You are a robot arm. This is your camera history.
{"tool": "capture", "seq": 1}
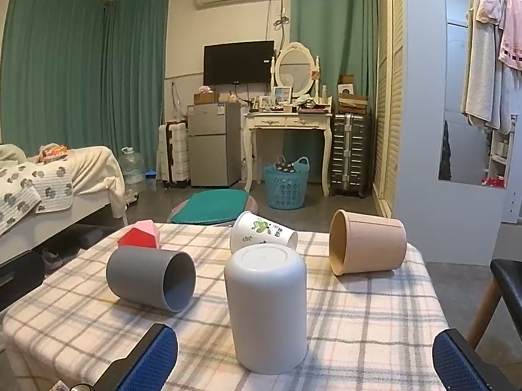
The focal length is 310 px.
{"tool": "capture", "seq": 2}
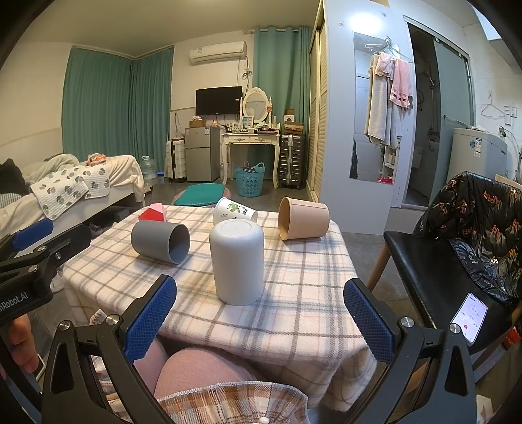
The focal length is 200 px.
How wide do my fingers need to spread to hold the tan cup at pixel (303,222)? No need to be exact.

7 centimeters

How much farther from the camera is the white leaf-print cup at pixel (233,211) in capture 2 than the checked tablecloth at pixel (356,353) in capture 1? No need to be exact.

13 centimeters

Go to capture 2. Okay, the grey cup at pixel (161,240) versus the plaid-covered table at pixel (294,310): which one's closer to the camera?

The plaid-covered table

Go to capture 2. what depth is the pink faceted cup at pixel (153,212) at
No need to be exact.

40 centimeters

